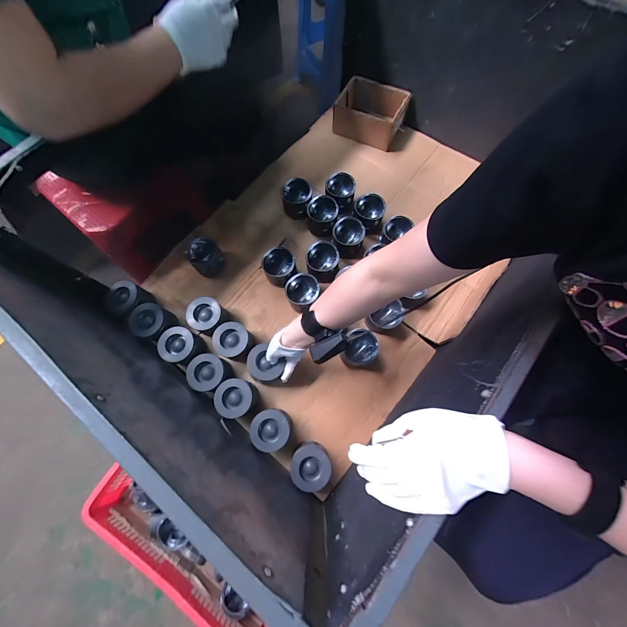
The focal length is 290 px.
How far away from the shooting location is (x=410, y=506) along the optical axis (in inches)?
11.85

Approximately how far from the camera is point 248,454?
0.58 meters

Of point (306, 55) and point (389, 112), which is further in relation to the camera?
point (306, 55)

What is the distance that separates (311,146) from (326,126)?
74 millimetres

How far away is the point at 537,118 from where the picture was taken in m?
0.20

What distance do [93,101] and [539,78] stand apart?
0.84m

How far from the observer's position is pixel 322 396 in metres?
0.70

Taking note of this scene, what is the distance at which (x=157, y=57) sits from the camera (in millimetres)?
456

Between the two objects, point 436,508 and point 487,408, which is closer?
point 436,508

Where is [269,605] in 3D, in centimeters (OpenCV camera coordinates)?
(-4.2, 28.4, 27.9)

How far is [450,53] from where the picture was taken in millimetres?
722

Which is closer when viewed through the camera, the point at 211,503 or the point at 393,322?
the point at 211,503

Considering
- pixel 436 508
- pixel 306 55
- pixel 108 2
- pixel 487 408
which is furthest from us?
pixel 306 55

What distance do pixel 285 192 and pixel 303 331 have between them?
46.1cm

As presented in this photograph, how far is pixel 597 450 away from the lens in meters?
0.44

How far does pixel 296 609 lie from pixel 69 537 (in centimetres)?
102.2

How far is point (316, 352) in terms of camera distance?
50.0 centimetres

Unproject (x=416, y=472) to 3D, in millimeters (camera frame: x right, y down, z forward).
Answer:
(106, 163, 293)

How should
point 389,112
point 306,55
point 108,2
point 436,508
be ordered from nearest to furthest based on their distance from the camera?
point 436,508 → point 108,2 → point 389,112 → point 306,55

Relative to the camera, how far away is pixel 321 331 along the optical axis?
498mm

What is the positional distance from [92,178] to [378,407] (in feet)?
2.71

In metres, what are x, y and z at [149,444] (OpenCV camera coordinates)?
(-0.195, 0.156, 0.342)

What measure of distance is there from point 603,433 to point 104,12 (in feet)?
3.44
